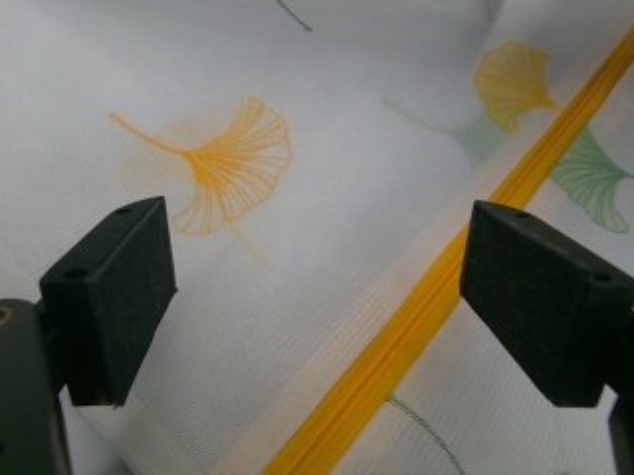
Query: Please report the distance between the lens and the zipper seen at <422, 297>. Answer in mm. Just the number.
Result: 131
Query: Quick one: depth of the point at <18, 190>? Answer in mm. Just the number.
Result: 122
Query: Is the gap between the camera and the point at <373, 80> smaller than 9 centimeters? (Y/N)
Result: N
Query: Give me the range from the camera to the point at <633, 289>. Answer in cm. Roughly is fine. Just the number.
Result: 7
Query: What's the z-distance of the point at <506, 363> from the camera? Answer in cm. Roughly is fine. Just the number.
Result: 13
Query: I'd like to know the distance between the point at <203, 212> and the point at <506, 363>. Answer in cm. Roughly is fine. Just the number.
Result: 10
